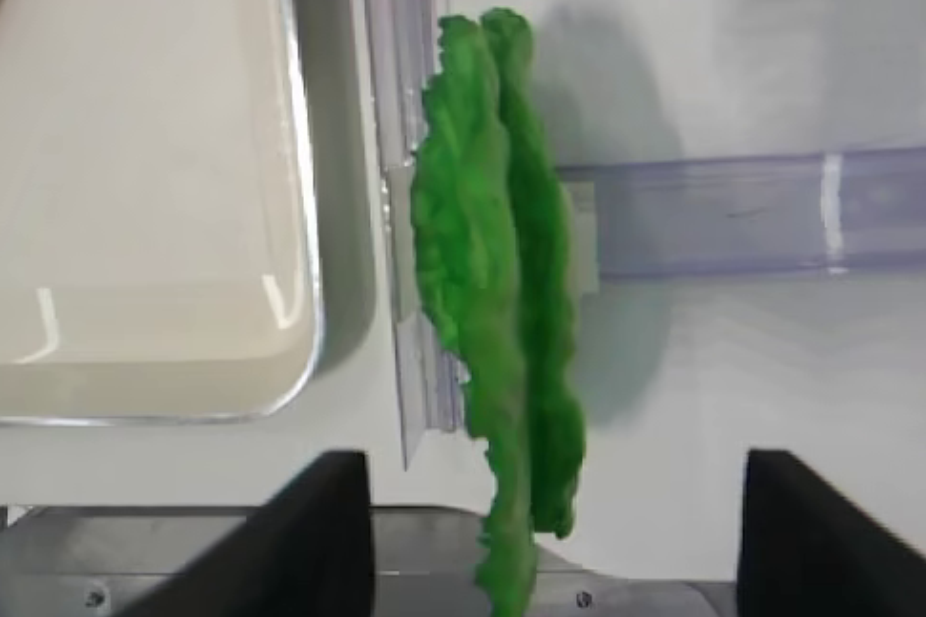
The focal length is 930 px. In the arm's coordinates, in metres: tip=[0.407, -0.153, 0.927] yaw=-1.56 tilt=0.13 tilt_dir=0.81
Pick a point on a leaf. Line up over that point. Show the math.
Leaf: pixel (501, 295)
Where the gripper would land: (577, 388)
Error right in the picture ≈ -0.011 m
Error up in the picture ≈ 0.022 m
Picture right, in the arm's axes = (cos(yaw), sin(yaw)) = (cos(-1.56), sin(-1.56)) = (0.011, -1.000)
Picture up, in the arm's axes = (-sin(yaw), cos(yaw)) = (1.000, 0.011)
Move = error right · picture right + error up · picture up = -0.011 · (0.011, -1.000) + 0.022 · (1.000, 0.011) = (0.022, 0.011) m
New position = tip + move = (0.407, -0.153) + (0.022, 0.011) = (0.429, -0.142) m
Distance to move = √(0.022² + 0.011²) = 0.025 m
Lined up to begin with (within 0.02 m)? 0.025 ≥ 0.02, so no
